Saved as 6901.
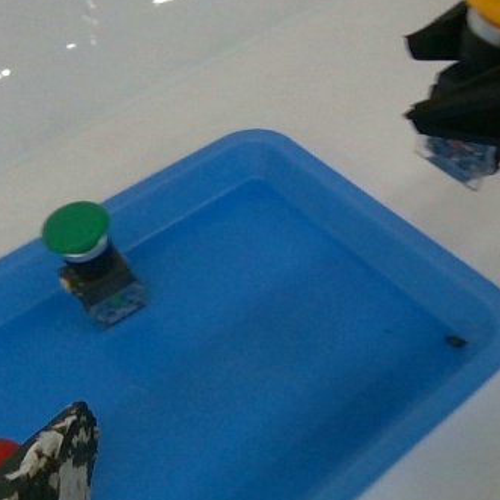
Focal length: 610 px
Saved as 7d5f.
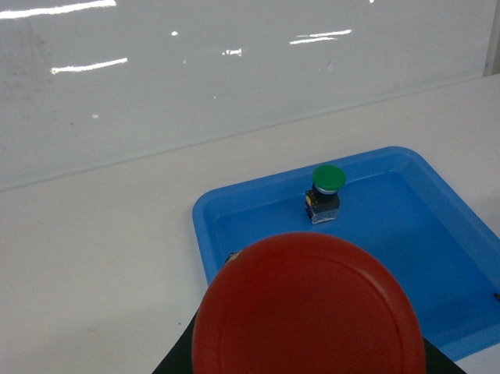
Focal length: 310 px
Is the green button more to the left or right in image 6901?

left

